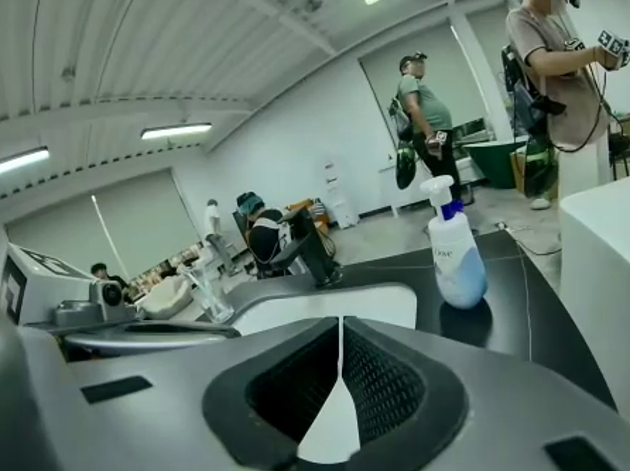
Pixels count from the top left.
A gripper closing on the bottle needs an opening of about five centimetres.
